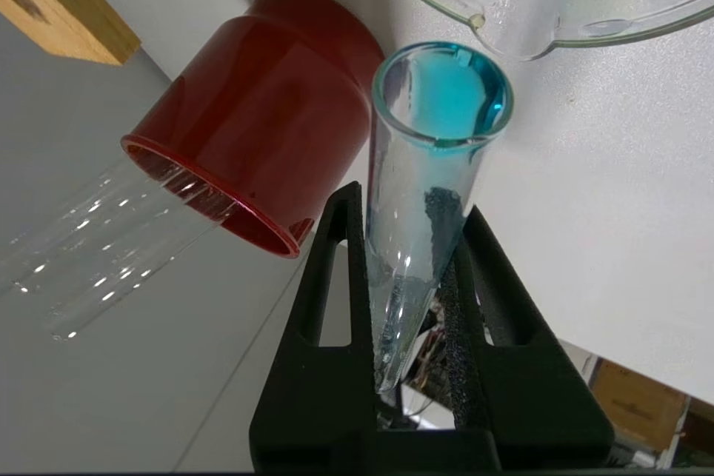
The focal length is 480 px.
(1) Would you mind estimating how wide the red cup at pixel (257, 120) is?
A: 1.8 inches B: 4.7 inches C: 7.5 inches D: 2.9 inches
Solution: D
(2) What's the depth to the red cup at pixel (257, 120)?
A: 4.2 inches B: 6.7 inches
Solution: B
